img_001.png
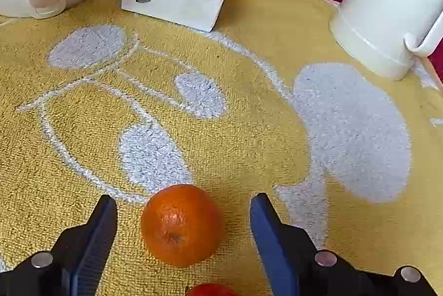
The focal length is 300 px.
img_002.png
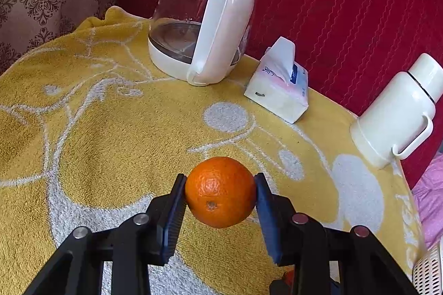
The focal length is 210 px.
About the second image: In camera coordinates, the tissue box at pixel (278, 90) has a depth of 290 millimetres.
